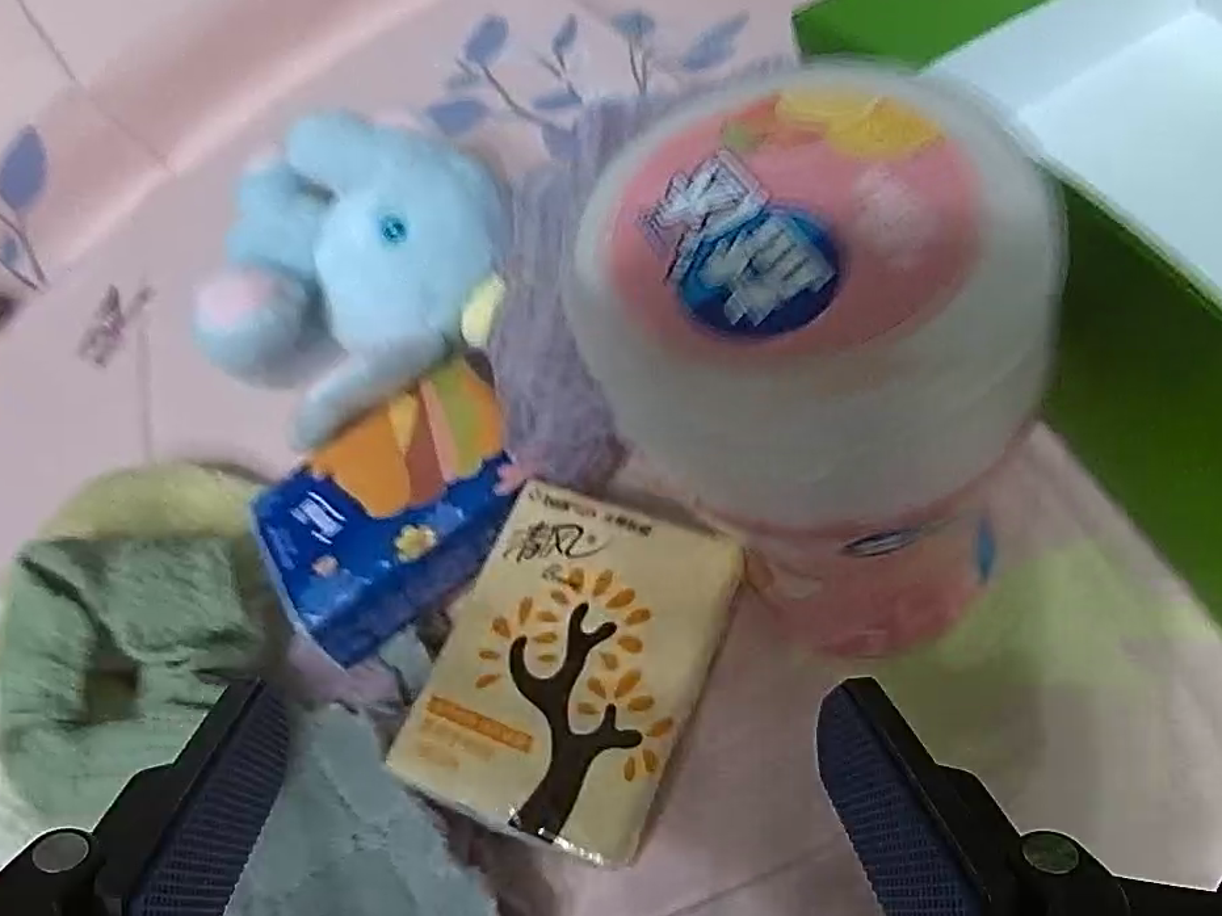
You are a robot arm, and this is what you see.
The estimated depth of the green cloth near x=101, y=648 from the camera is 0.189 metres.
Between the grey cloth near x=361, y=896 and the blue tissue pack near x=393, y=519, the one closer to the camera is the grey cloth.
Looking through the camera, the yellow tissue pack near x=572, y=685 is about 0.153 metres away.
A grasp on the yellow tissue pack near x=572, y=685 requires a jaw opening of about 0.054 metres.
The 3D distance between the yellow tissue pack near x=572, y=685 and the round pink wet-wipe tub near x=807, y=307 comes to 0.096 metres.
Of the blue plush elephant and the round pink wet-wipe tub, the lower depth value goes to the round pink wet-wipe tub.
